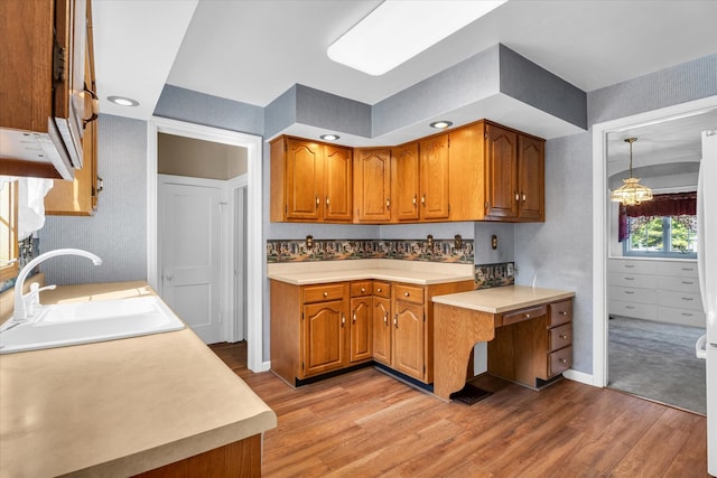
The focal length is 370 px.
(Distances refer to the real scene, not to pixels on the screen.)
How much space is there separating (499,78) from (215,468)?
244cm

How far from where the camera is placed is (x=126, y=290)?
229cm

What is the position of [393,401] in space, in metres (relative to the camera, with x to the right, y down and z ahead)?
(0.27, 1.23, 2.78)

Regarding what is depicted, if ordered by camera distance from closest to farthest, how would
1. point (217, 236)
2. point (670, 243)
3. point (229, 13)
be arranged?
point (229, 13), point (217, 236), point (670, 243)

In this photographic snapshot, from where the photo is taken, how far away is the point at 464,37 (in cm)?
222

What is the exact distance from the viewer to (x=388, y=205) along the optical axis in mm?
3658

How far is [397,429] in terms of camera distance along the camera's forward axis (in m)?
2.37

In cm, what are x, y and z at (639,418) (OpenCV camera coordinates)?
(192, 122, 250)

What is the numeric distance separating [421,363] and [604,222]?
188 centimetres

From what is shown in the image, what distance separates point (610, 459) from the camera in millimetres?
2057

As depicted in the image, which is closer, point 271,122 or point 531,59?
point 531,59

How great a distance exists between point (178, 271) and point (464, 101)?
3.33m

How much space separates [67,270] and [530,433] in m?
3.28

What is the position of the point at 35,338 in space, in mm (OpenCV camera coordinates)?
(-1252, 386, 1417)

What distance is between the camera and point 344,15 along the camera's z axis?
2010 millimetres

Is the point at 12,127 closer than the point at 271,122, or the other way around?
the point at 12,127

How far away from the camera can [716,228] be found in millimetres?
1839

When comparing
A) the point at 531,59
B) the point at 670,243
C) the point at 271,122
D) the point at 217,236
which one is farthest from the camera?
the point at 670,243

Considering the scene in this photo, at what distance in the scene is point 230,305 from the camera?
429cm

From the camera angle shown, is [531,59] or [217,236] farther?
[217,236]

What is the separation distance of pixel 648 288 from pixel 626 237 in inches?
40.2

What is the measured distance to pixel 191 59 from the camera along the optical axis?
251 cm

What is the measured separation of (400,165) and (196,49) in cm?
199
